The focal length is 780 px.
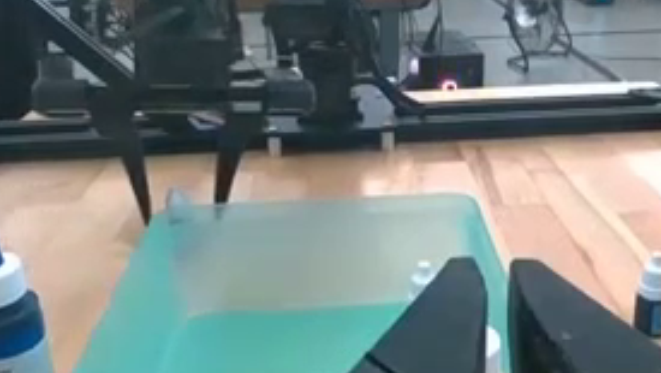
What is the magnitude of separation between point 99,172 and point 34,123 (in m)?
0.115

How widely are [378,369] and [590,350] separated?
22 mm

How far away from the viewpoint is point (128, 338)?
15.00 inches

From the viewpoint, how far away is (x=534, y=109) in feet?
2.663

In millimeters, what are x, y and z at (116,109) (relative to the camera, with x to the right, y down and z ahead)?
(-136, -50, 523)

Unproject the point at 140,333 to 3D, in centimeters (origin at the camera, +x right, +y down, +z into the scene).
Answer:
(-9.2, 7.2, 39.7)

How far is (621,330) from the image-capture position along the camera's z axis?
3.17 inches

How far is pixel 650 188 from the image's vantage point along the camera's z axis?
626 mm

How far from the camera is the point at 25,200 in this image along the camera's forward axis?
68.2 cm

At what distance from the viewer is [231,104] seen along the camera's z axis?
0.533 metres

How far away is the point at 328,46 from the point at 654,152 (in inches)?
12.69

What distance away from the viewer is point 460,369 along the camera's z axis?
0.240 ft

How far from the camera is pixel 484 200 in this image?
625 millimetres

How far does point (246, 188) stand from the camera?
2.229ft

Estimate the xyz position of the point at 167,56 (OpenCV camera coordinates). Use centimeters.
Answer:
(-10.0, -8.1, 50.1)

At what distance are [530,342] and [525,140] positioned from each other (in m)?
0.695

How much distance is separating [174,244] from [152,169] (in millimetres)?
288
